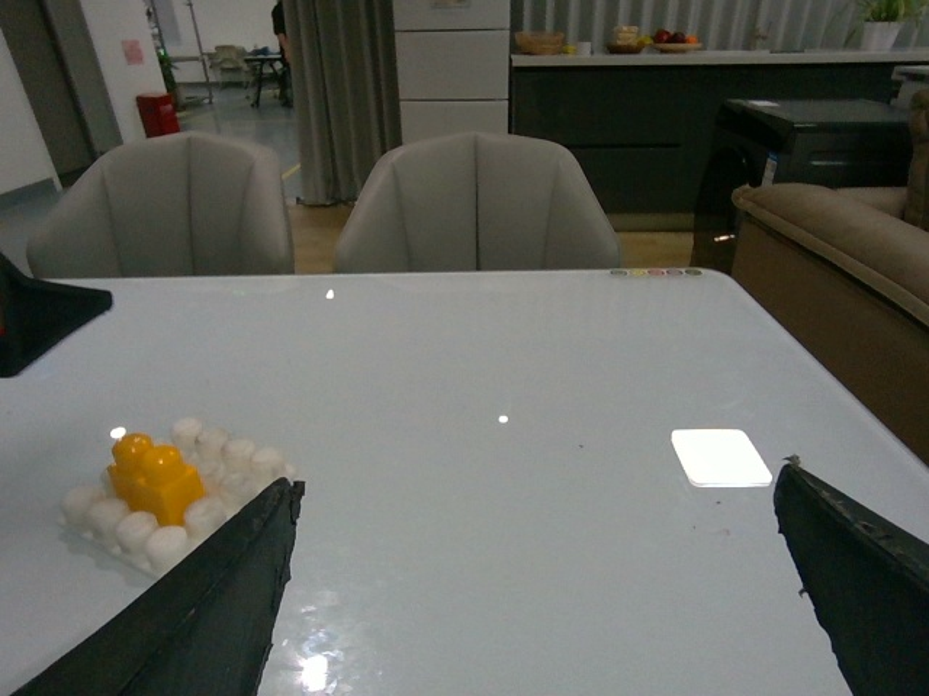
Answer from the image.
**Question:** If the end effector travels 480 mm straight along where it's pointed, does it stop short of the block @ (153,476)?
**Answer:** No.

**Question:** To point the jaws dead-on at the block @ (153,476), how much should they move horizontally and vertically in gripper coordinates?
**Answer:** Left by 23.2 cm, down by 21.1 cm.

